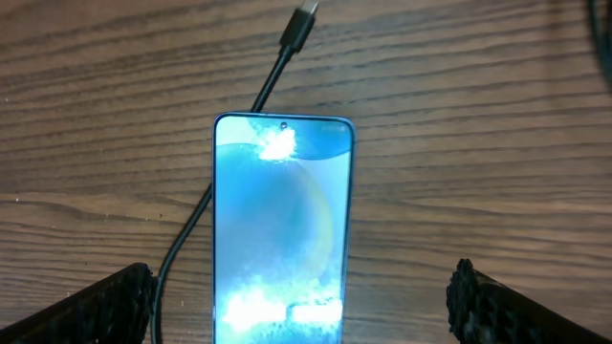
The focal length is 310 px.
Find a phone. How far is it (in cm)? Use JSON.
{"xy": [283, 154], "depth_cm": 16.4}
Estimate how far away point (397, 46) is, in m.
0.169
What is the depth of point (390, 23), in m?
0.167
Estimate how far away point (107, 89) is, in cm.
17.7
